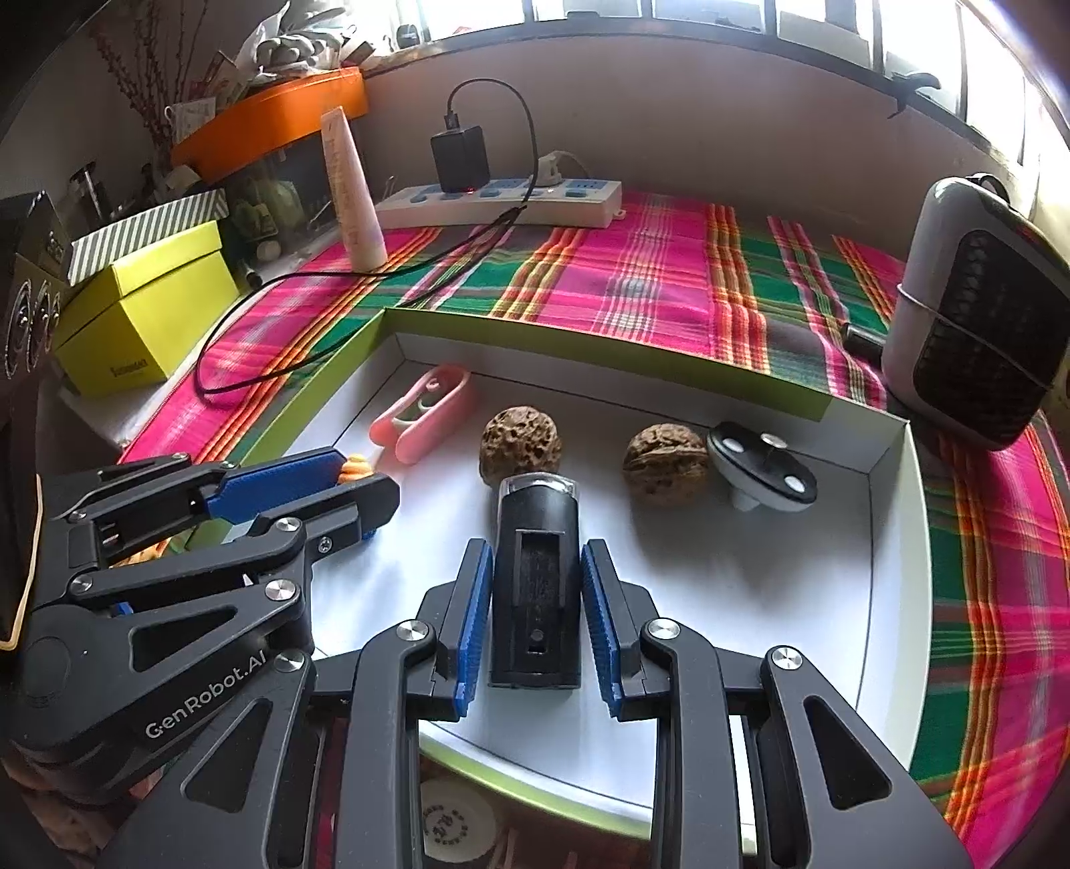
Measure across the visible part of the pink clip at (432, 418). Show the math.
Physical span ≈ 2.6 cm
Endpoints: (407, 392), (448, 436)
Apparent span = sqrt((448 - 407)^2 + (436 - 392)^2) = 60 px
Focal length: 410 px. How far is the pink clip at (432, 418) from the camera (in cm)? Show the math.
Depth = focal length * physical span / apparent span = 410 * 2.6 / 60 = 17.8 cm
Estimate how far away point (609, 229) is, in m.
0.305
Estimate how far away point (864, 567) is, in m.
0.113
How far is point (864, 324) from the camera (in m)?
0.206
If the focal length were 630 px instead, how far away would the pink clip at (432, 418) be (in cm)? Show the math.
Depth = focal length * physical span / apparent span = 630 * 2.6 / 60 = 27.3 cm
